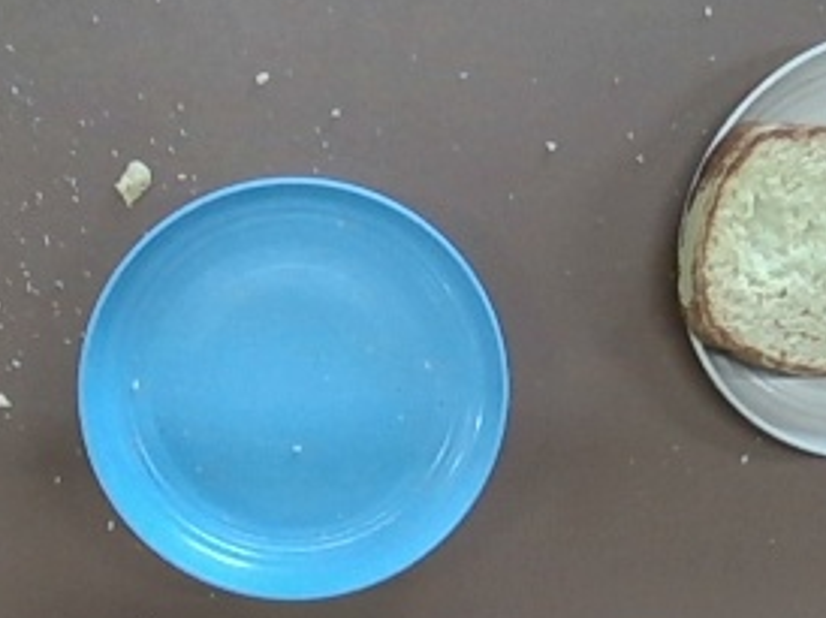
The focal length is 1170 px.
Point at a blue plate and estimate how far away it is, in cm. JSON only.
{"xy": [290, 363], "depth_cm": 55.4}
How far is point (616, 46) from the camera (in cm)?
53.0
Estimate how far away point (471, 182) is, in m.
0.542
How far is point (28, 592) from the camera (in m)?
0.581
